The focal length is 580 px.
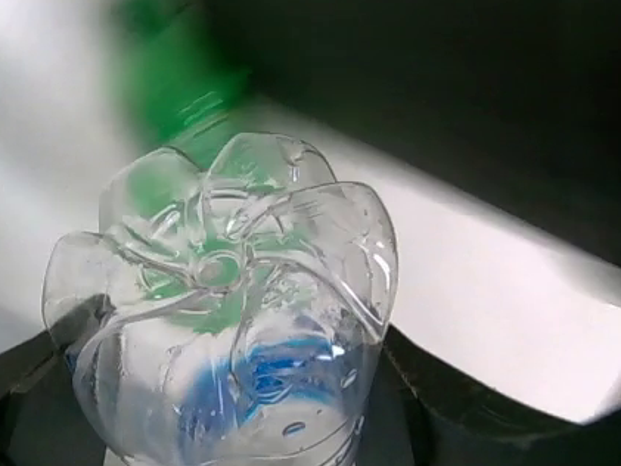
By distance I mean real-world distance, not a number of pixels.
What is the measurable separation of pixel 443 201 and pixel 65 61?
1.071 ft

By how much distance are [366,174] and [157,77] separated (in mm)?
199

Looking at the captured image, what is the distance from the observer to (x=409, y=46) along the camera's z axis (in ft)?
0.60

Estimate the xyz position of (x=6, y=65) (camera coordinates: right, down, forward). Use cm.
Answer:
(-15.5, -8.6, 28.1)

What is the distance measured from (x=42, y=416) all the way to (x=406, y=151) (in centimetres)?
15.9

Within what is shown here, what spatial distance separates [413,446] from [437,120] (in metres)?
0.13

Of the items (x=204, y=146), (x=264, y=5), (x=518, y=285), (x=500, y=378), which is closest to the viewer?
(x=264, y=5)

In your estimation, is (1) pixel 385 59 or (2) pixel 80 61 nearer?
(1) pixel 385 59

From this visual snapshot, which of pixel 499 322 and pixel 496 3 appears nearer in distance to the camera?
pixel 496 3

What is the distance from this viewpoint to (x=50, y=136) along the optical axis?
0.30m

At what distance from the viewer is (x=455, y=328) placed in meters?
0.58

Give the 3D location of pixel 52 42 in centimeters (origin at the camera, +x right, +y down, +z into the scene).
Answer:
(-13.5, -10.0, 29.1)

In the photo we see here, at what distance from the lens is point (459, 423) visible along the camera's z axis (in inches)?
2.77

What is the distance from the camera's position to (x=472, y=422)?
0.236ft

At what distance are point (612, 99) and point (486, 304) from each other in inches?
19.03

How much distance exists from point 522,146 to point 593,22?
0.128 feet

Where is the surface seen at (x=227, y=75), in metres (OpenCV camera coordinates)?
(-0.043, -0.081, 0.299)

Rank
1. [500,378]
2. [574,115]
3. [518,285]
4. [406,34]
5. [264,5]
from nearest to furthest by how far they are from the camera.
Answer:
[574,115] < [406,34] < [264,5] < [518,285] < [500,378]

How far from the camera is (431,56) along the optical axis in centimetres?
17.6

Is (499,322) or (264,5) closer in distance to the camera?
(264,5)

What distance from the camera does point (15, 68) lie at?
0.28m

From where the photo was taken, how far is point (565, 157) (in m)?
0.15

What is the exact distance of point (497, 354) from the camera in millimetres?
639
